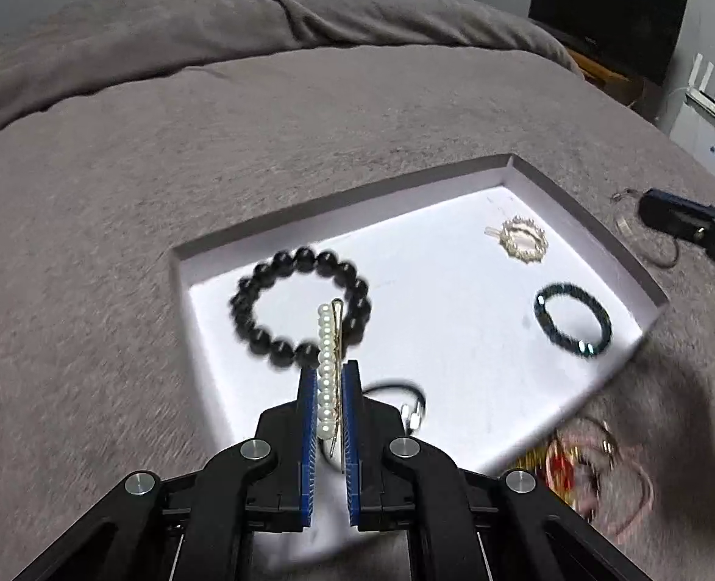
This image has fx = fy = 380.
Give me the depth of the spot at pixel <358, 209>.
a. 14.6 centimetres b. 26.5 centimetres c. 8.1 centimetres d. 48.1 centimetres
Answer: b
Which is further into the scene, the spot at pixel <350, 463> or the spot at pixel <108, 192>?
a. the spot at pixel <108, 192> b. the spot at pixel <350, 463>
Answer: a
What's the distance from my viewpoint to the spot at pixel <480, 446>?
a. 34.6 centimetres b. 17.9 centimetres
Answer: b
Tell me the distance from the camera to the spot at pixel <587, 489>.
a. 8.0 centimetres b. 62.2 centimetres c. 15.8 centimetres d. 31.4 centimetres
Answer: c
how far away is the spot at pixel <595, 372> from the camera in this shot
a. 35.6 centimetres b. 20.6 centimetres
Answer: b
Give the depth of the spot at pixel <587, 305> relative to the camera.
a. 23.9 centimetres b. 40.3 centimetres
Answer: a
